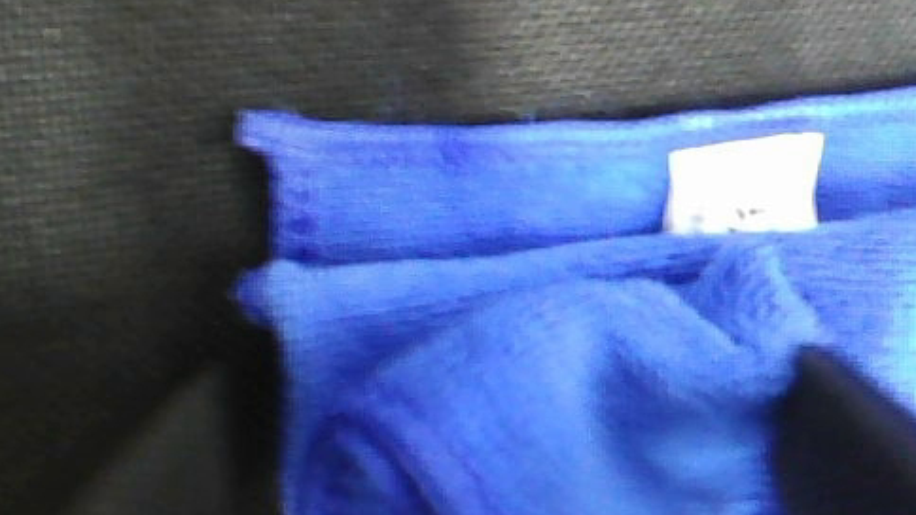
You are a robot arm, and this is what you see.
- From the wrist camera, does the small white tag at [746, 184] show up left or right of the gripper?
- right
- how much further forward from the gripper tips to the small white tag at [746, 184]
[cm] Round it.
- ~2 centimeters
